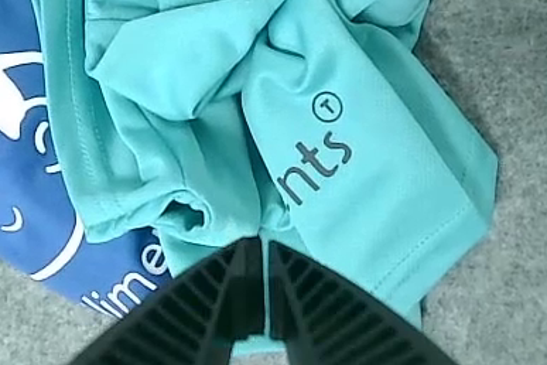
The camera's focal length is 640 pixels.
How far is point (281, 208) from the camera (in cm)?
24.9
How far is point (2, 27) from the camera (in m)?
0.23
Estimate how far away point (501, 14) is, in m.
0.26
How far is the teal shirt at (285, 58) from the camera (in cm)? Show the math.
True span ≈ 14.8 cm
Endpoints: (53, 127), (423, 18)
Apparent span = √((423 − 53)² + (127 − 18)²) = 386 px
Distance = focal length × true span / apparent span = 640 × 14.8 / 386 = 24.5 cm
